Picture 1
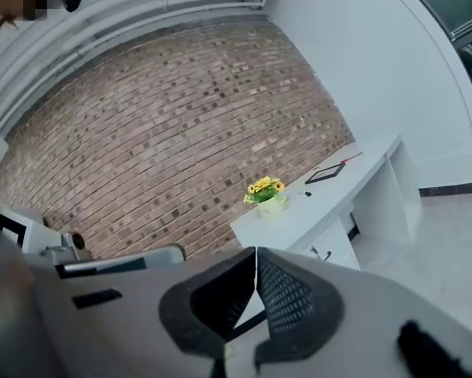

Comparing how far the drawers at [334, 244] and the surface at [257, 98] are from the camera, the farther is the surface at [257, 98].
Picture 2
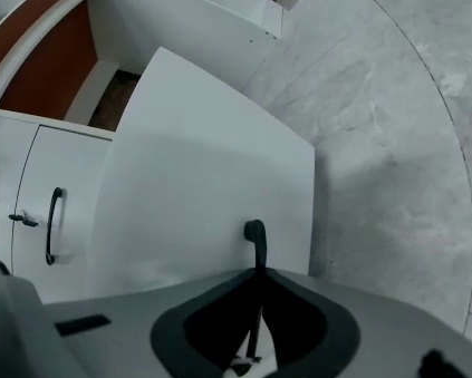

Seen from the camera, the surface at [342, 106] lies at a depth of 20.5 cm.
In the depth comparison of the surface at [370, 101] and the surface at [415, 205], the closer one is the surface at [415, 205].
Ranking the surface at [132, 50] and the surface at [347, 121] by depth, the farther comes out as the surface at [132, 50].
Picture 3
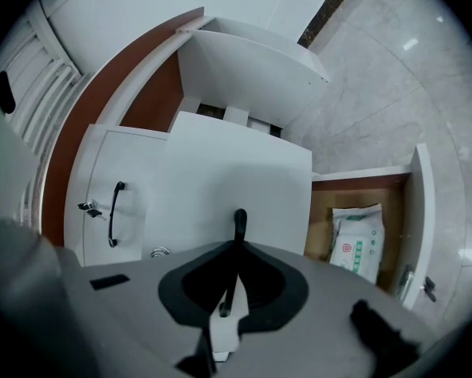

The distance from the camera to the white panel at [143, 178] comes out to 17.3 cm.
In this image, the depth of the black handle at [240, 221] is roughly 11.2 cm.
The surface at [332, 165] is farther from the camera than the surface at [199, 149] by 26.0 cm.
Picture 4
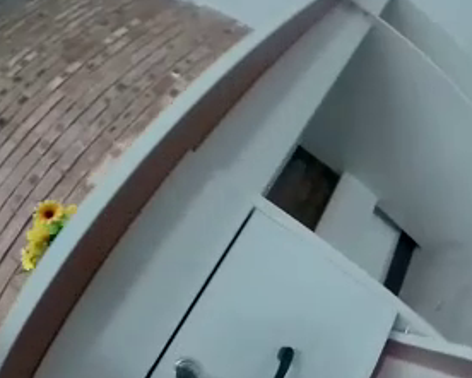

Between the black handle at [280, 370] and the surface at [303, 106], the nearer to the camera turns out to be the black handle at [280, 370].
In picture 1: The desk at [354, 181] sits 46.9 cm from the camera.
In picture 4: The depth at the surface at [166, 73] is 101.8 cm.
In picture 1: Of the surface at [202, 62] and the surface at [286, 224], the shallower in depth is the surface at [286, 224].
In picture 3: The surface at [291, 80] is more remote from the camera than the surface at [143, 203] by 24.6 cm.
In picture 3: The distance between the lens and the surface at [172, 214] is 9.6 cm.
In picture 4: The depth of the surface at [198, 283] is 19.7 cm.
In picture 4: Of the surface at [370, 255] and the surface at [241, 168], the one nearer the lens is the surface at [241, 168].
